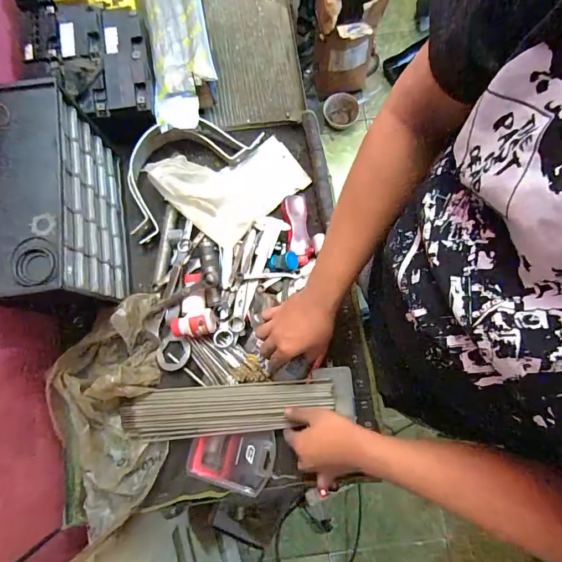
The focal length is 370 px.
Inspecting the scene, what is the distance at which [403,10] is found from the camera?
1763 mm

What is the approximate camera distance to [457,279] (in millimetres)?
306

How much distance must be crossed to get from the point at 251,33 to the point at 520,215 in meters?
0.741

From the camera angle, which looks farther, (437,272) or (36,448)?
(36,448)

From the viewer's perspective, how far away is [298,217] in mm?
656

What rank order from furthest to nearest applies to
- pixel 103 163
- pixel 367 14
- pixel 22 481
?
pixel 367 14 > pixel 103 163 > pixel 22 481

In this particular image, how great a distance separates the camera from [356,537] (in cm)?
127.9

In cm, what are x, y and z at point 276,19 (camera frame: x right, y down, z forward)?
(-0.9, -53.9, 77.6)

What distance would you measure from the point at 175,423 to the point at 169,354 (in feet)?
0.372

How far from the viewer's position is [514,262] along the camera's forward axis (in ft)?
0.904

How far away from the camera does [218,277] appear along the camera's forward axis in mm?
623

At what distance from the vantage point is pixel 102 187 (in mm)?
626

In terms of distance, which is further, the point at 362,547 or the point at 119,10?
the point at 362,547

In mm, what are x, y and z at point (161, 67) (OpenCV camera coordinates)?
(-213, -382, 676)

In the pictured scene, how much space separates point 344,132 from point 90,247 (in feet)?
4.054

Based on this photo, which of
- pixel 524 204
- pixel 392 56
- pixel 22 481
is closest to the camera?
pixel 524 204

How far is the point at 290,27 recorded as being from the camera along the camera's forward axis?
2.527 ft

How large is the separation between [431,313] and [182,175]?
0.490 metres

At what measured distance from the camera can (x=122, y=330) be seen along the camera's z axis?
59.7 centimetres

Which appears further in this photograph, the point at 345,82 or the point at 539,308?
the point at 345,82

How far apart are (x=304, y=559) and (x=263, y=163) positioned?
4.160 ft

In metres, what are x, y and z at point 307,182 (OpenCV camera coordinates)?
(0.048, -0.182, 0.694)

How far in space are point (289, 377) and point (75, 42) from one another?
68.0 centimetres
